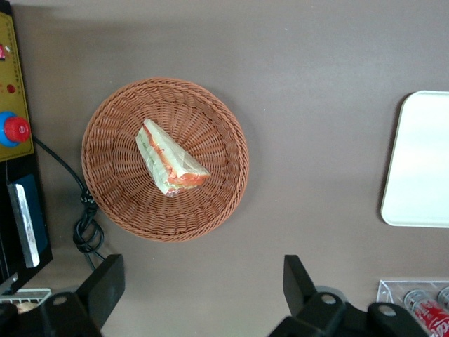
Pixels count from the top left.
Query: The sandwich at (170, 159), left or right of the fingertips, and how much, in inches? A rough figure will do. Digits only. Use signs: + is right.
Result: -3
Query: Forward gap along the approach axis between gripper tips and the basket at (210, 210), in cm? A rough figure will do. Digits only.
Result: 35
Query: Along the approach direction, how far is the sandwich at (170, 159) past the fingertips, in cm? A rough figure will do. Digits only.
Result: 26
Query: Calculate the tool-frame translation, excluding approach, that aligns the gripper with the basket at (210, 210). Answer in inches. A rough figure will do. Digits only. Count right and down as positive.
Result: [-1, 3]
